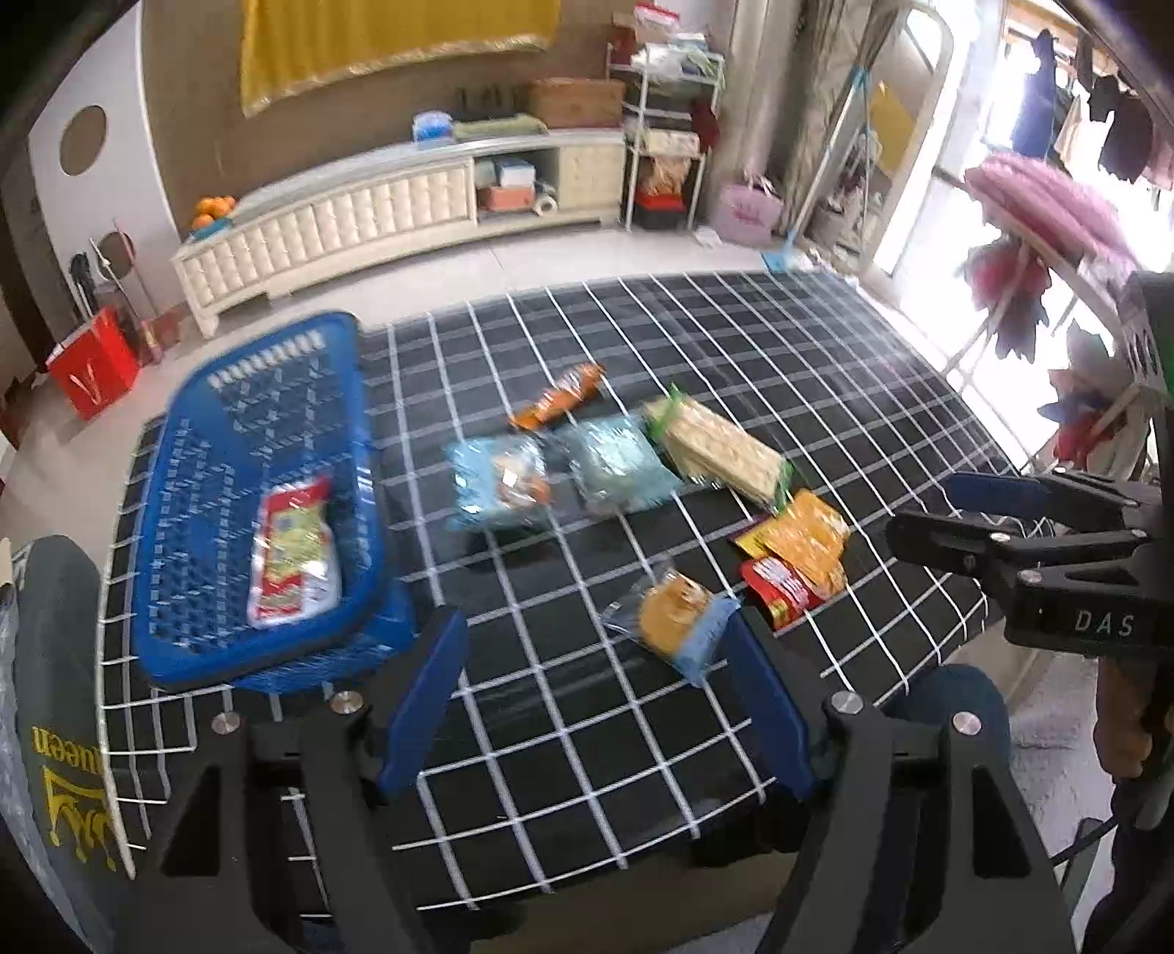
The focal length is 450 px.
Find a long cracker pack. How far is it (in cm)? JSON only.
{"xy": [715, 448], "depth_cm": 34.7}
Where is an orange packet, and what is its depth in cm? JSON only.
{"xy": [557, 396], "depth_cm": 37.1}
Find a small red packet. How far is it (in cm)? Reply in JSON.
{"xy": [781, 587], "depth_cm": 29.2}
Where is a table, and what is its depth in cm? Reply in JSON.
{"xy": [843, 382], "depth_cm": 45.3}
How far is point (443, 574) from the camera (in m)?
0.298
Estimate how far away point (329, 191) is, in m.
0.979
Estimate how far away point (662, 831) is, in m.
0.209
